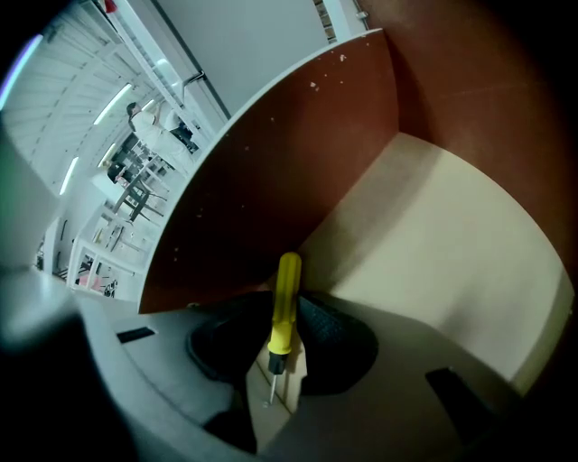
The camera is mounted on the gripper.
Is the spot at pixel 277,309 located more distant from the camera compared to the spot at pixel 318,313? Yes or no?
Yes.
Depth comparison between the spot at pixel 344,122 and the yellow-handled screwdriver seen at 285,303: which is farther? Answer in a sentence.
Comparing the yellow-handled screwdriver seen at 285,303 and the spot at pixel 344,122, the more distant object is the yellow-handled screwdriver seen at 285,303.
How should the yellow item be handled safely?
Grip it firmly by the handle and keep its metal tip pointed away from people.
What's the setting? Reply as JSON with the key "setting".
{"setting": "large indoor room with white tables, chairs and people in the background"}
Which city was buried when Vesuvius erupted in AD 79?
Pompeii
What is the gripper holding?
It is holding a screwdriver with a yellow handle.
